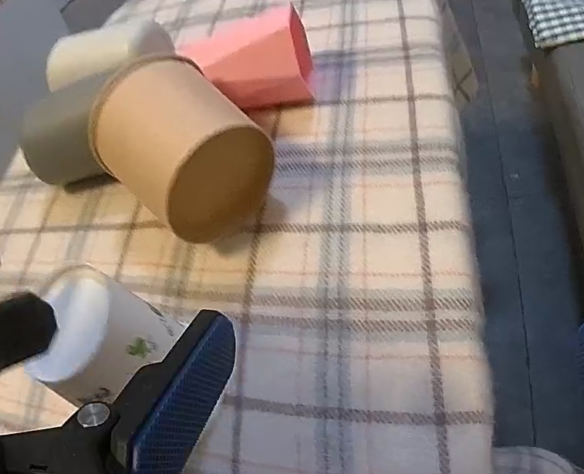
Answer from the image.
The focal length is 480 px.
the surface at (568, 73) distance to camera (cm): 56
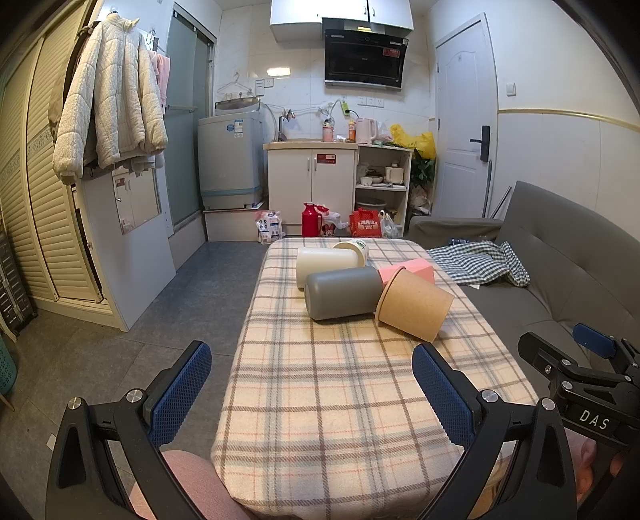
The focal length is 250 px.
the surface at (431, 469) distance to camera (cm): 16
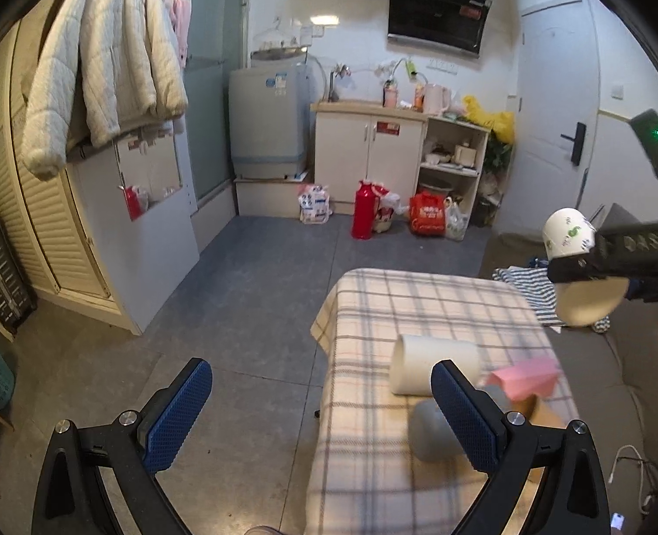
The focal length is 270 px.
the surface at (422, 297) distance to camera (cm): 45
